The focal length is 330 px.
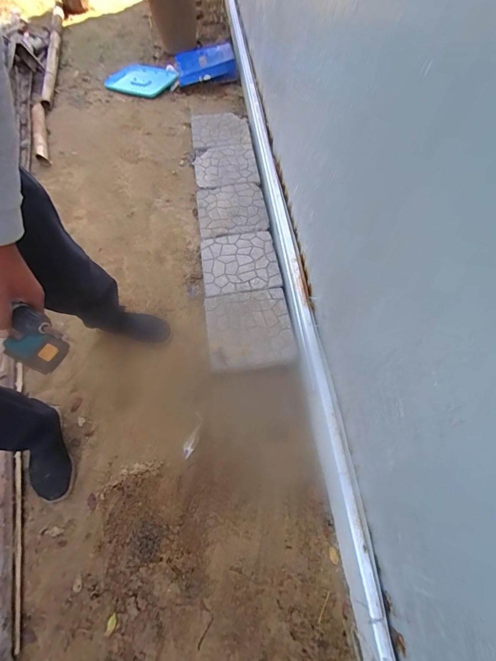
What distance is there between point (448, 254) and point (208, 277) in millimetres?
838

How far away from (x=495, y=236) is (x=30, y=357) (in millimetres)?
1186

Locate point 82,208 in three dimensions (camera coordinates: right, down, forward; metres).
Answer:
(-0.789, -0.584, 1.587)

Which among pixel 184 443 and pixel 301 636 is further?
pixel 184 443

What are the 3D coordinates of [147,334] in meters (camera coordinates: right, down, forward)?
(-0.369, 0.015, 1.221)

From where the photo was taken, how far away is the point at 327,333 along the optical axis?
1407mm

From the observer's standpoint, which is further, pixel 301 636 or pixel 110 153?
pixel 110 153

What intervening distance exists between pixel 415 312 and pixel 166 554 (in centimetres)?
111.0

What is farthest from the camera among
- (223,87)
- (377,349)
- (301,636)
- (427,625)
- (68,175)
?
(223,87)

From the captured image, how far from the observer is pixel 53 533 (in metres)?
0.922

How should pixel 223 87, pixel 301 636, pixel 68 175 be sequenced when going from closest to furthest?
pixel 301 636, pixel 68 175, pixel 223 87

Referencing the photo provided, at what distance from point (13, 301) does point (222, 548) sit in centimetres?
81.2

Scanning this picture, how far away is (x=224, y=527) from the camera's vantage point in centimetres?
93.8

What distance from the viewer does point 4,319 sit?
19.44 inches

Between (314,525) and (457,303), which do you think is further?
(457,303)

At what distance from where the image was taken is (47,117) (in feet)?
6.525

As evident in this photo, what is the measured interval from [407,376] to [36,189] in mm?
1238

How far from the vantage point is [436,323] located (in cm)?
115.1

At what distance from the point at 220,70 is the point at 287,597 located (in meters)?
2.830

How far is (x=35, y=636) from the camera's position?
0.815 m

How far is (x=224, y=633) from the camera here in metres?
0.819

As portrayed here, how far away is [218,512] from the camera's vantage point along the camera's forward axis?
3.133ft

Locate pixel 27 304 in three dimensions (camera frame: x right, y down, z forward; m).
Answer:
(-0.341, -0.041, 0.514)
